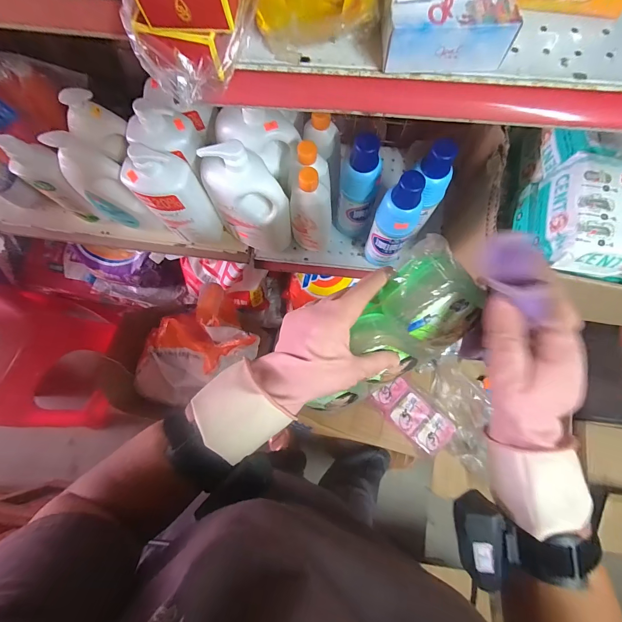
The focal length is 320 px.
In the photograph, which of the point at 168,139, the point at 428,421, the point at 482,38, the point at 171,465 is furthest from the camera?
the point at 428,421

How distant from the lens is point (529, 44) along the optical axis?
0.869ft

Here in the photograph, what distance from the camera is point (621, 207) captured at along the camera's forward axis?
37.7 cm

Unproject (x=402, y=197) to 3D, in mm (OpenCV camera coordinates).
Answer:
(139, -172, 490)

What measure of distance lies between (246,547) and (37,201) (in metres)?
0.858

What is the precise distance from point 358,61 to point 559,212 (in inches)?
12.52

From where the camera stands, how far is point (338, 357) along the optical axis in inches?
10.93

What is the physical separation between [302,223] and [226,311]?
1.468ft

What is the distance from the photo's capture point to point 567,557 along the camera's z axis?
0.776 feet

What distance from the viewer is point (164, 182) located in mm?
503

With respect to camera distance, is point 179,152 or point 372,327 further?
point 179,152

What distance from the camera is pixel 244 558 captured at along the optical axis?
181mm

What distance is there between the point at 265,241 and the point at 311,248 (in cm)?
10.6

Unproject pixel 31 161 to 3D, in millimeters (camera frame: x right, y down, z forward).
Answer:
(-469, -250, 541)

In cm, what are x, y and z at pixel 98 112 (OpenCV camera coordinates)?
(-34.6, -32.3, 52.4)

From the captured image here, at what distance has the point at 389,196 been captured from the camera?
498 millimetres

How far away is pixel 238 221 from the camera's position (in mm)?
576

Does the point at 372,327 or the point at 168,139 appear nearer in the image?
the point at 372,327

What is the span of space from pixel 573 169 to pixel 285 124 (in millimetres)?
403

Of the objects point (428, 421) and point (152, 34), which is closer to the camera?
point (152, 34)

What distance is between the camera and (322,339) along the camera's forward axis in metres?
0.275

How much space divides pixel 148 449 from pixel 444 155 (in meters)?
0.510

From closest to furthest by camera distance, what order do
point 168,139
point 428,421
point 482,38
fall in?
point 482,38, point 168,139, point 428,421
